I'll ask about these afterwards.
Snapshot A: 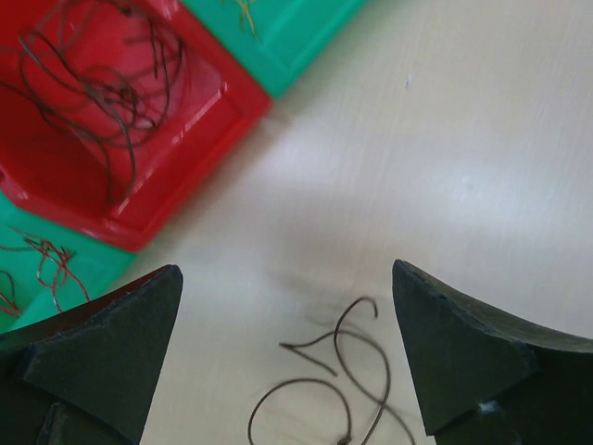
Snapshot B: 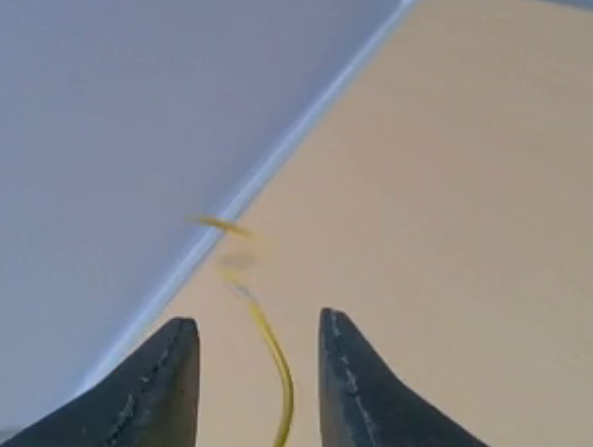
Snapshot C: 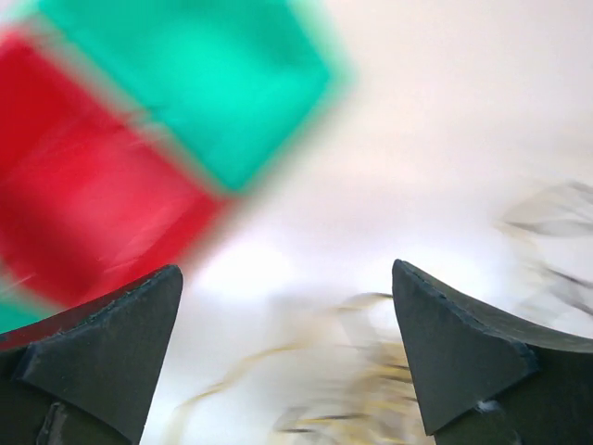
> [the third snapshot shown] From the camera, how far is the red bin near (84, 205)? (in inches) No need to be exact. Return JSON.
{"estimate_in": 11}
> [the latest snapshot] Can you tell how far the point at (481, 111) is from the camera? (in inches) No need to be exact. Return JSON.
{"estimate_in": 11}
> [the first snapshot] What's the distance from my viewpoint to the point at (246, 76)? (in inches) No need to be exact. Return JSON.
{"estimate_in": 7}
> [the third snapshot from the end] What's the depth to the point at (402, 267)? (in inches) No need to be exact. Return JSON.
{"estimate_in": 5}
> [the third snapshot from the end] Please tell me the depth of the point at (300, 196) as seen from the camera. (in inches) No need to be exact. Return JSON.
{"estimate_in": 9}
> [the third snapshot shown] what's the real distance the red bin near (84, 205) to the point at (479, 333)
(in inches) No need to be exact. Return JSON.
{"estimate_in": 12}
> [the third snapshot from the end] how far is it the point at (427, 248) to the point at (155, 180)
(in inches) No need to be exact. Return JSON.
{"estimate_in": 6}
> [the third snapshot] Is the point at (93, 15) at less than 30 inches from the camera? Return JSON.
{"estimate": true}
